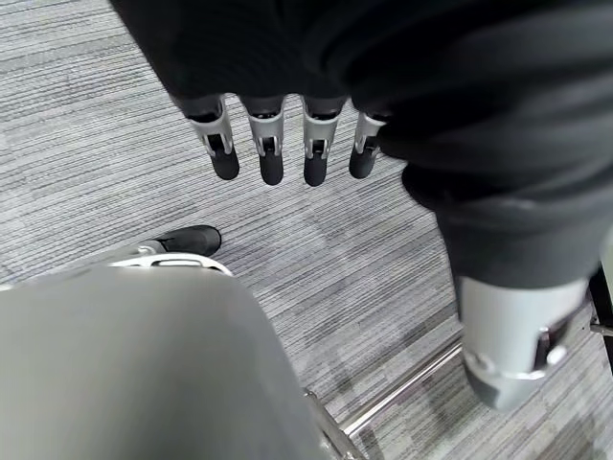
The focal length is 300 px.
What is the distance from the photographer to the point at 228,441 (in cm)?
7.8

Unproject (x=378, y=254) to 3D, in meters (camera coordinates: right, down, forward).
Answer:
(0.165, 0.015, 0.741)

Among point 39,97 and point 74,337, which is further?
point 39,97

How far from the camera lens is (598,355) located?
1074mm

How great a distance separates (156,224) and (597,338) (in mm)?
1457

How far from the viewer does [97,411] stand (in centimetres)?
8.7

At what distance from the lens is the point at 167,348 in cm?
10.6

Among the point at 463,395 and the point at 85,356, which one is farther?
the point at 463,395

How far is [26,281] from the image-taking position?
0.501 meters

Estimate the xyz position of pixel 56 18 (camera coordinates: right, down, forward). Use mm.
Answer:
(-442, -399, 514)

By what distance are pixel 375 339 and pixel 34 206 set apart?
2.371 feet

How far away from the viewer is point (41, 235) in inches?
19.99

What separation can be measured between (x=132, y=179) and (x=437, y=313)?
0.771 metres

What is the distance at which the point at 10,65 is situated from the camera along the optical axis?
49.0 centimetres

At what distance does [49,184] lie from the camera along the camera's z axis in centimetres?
51.1

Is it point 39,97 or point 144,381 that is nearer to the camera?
point 144,381

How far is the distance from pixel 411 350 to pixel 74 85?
0.897 meters

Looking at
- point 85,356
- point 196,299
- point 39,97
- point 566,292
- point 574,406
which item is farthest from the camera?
point 574,406

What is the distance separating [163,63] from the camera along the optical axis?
6.8cm

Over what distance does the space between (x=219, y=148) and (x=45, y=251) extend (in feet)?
1.802

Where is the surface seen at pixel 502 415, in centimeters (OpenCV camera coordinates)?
(55.3, 48.5, 87.5)

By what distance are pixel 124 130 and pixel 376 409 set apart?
2.196 ft

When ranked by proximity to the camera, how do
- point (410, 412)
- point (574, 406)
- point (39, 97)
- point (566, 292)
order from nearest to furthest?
point (566, 292) → point (39, 97) → point (410, 412) → point (574, 406)
